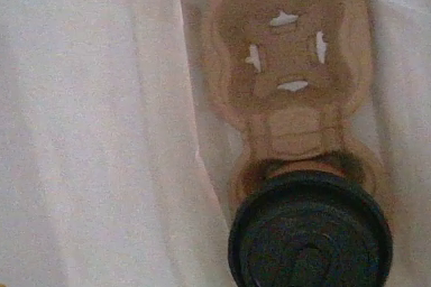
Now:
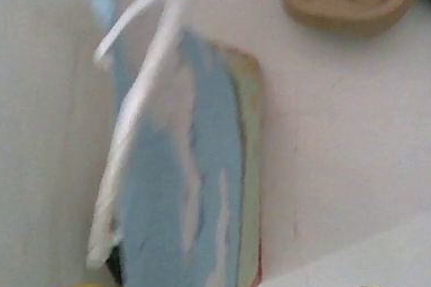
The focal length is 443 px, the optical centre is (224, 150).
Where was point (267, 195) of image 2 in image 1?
hidden
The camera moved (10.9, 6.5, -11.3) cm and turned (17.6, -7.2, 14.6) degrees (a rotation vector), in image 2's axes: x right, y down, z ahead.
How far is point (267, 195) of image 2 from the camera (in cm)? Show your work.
In image 1: hidden, so can't triangulate
Depth ≈ 41.1 cm
